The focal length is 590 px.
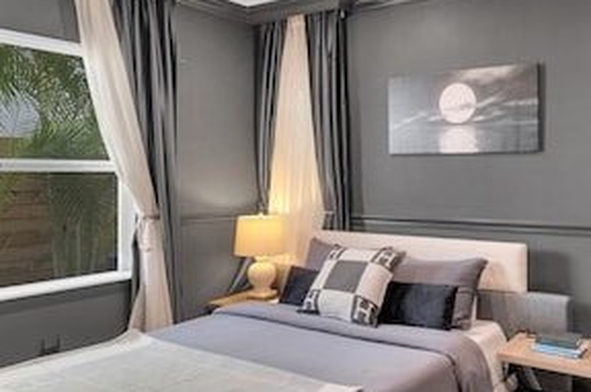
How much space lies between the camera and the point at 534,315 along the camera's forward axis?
333 centimetres

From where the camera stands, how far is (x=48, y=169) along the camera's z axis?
385 centimetres

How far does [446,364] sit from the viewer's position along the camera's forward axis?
276 cm

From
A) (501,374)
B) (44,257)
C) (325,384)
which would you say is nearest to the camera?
(325,384)

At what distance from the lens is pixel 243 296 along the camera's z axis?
4.43 metres

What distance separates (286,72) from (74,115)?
5.02 ft

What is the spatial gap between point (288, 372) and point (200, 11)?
2.93 metres

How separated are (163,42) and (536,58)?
2488 millimetres

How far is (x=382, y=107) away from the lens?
4254 mm

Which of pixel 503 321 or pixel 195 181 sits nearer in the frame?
pixel 503 321

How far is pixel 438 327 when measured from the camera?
3.20 m

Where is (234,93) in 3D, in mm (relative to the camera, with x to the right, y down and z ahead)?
(-444, -819, 4776)

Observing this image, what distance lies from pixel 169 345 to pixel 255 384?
0.77 metres

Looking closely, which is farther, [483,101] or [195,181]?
[195,181]

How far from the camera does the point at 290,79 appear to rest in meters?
4.64

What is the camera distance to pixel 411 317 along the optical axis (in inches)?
130

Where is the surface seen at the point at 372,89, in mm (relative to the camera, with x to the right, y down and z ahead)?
(586, -794, 4305)

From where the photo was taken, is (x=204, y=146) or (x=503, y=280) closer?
(x=503, y=280)

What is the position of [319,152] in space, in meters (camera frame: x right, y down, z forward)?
(0.20, -0.33, 4.51)

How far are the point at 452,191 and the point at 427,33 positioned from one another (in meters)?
1.11

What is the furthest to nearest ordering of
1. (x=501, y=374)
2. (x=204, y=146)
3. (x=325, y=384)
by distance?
(x=204, y=146), (x=501, y=374), (x=325, y=384)

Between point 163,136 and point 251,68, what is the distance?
1.12 metres

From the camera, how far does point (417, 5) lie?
158 inches
